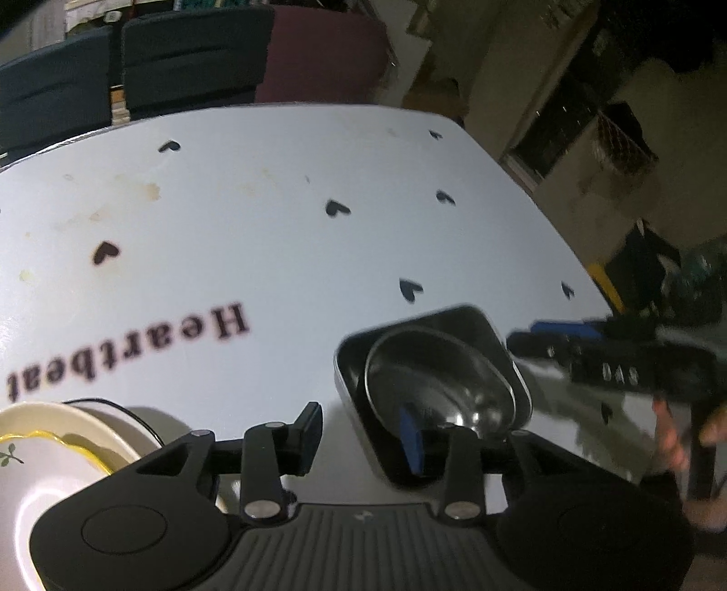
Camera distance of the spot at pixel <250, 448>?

8.3cm.

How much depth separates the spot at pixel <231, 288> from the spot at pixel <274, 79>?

I'd say 103.5cm.

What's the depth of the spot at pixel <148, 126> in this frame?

32.0cm, roughly.

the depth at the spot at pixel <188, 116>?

About 35.0cm.

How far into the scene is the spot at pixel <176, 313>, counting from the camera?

The camera is 23.0cm from the spot at pixel <176, 313>.

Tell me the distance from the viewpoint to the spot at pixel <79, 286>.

I'd estimate 20.8cm.

